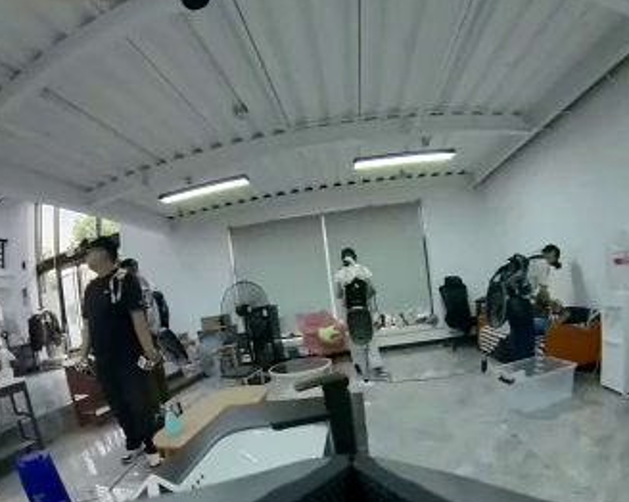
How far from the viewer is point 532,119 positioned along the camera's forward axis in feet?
8.605

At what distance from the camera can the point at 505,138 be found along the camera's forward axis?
10.664ft

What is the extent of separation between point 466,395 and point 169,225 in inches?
210.48

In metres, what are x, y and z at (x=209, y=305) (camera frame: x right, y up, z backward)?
(-1.859, -0.909, -4.974)

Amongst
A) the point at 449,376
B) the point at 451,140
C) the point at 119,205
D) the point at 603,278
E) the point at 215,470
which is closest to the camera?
the point at 215,470

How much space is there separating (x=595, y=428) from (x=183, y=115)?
13.358ft

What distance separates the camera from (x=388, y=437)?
1.698m

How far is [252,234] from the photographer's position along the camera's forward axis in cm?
504.5

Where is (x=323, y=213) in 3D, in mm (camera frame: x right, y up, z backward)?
(138, 628, -4915)

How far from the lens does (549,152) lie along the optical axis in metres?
2.645

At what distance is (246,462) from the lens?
57.0 centimetres

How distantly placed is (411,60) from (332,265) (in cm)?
325.2

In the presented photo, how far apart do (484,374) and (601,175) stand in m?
2.325

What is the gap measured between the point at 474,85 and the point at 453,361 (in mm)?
3106

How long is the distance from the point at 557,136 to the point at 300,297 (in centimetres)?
424.2

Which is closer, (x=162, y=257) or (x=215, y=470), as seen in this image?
(x=215, y=470)

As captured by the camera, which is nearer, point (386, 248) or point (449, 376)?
point (449, 376)

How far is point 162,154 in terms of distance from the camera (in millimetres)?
3128

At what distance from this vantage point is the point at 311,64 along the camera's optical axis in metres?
2.188

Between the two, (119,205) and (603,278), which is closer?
(603,278)

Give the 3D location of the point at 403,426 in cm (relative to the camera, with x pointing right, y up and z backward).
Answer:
(65.2, -130.1, -181.6)

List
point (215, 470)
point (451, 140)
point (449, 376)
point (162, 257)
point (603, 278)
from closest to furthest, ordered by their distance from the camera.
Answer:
1. point (215, 470)
2. point (603, 278)
3. point (449, 376)
4. point (451, 140)
5. point (162, 257)

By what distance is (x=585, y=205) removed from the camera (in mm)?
2147
